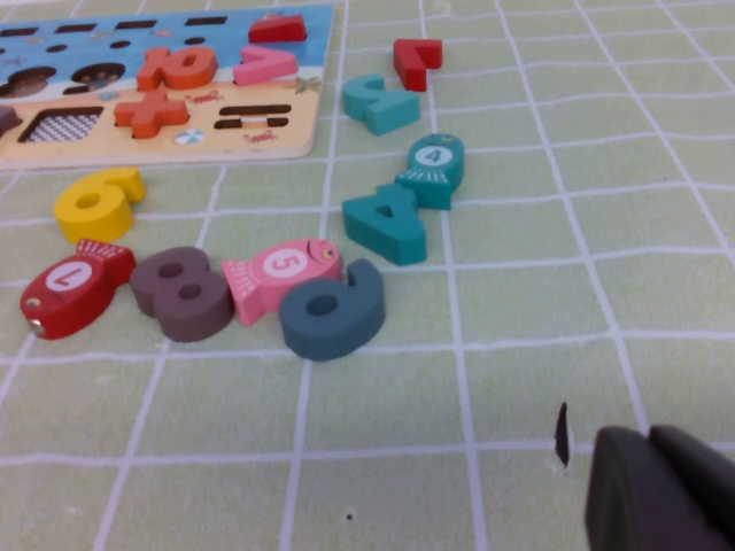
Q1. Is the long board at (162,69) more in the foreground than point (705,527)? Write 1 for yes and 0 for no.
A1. 0

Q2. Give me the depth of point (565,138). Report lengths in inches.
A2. 12.3

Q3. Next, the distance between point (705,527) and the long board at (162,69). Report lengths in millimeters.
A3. 345

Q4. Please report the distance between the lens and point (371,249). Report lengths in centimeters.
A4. 25.9

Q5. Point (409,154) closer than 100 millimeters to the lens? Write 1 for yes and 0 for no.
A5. 0

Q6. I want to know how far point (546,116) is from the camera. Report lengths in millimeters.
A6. 328

